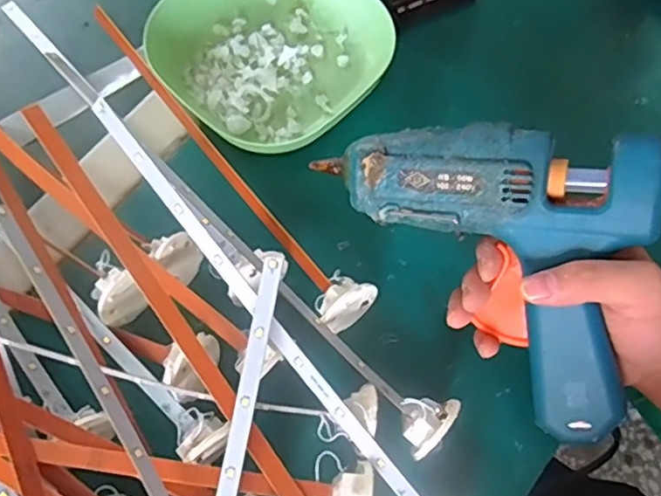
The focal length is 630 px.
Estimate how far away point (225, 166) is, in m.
0.368
